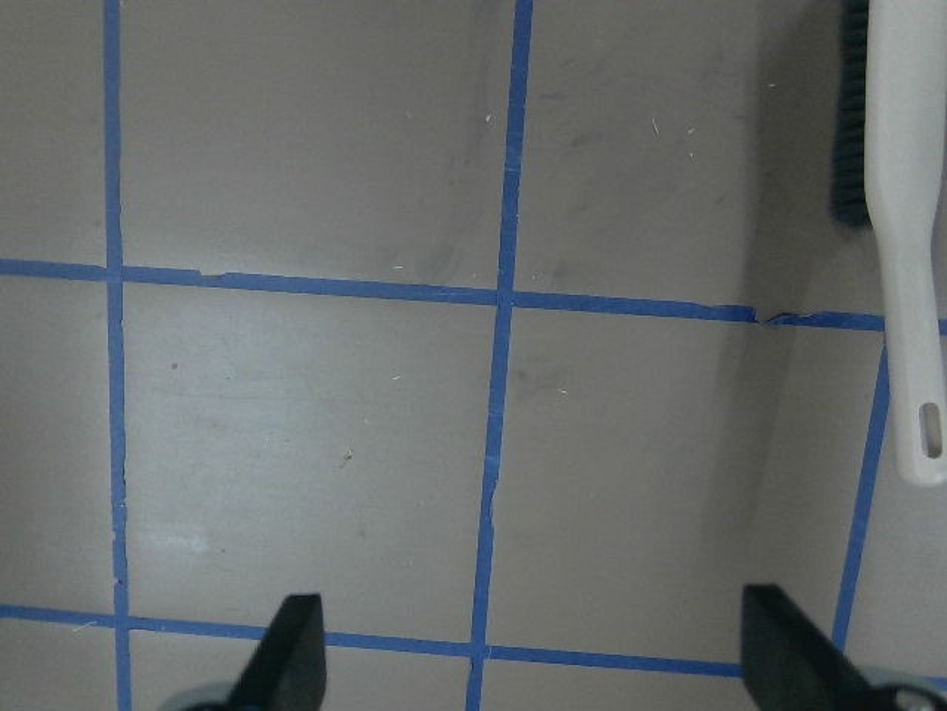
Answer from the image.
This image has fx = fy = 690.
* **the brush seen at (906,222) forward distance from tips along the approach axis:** 20.6cm.
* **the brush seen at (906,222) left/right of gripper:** Right.
